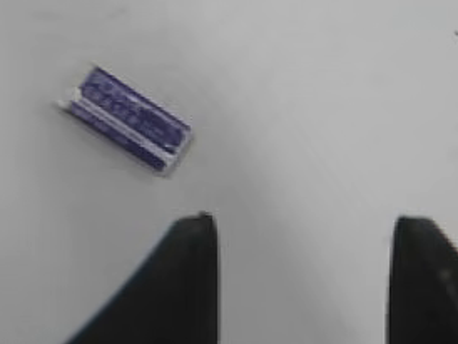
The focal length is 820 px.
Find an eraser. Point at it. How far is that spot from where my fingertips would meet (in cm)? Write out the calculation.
Where the fingertips would meet: pixel (305, 296), depth ≈ 12.0 cm
Eraser: pixel (127, 121), depth ≈ 29.5 cm
Ahead = object depth − fingertip depth = 29.5 − 12.0 = 17.5 cm
Right of the fingertips ≈ -6.0 cm
Down from the fingertips ≈ -1.1 cm
Distance = √(ahead² + right² + down²) = √(17.5² + (-6.0)² + (-1.1)²) = 18.5 cm
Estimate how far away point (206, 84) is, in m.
0.319
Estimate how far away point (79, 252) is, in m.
0.293
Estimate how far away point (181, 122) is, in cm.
30.3
